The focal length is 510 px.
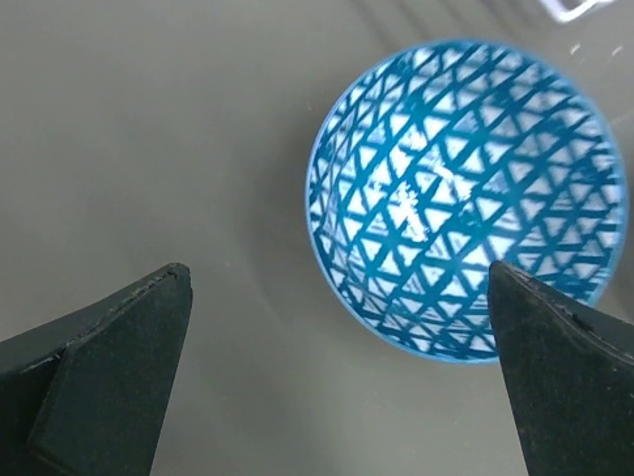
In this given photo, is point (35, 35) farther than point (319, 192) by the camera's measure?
Yes

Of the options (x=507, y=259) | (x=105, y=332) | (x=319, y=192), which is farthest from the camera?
(x=507, y=259)

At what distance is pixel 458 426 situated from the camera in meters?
0.24

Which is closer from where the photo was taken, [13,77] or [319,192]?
[319,192]

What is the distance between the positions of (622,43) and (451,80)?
0.11 meters

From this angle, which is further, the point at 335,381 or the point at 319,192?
the point at 335,381

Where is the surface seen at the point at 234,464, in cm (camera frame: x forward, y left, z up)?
(23.7, 3.7, -10.2)

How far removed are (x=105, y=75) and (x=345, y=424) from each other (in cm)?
19.7

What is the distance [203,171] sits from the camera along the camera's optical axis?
0.782 ft

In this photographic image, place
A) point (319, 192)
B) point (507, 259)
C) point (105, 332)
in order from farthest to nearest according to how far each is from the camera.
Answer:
point (507, 259)
point (319, 192)
point (105, 332)

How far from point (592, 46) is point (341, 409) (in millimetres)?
213

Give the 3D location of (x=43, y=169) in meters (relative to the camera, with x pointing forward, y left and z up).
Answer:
(0.238, 0.127, 0.032)

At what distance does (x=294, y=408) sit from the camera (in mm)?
237

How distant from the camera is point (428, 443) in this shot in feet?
0.78

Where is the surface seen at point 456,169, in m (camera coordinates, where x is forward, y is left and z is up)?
(0.227, -0.063, 0.031)

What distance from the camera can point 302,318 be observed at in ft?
0.78

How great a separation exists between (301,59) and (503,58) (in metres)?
0.10

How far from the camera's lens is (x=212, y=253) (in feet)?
0.78

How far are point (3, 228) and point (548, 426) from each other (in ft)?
0.78

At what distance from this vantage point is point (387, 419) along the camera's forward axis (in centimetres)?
23.7

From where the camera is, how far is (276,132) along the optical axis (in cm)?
23.9

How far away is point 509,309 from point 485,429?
0.13 metres

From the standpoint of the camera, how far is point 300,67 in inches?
9.43
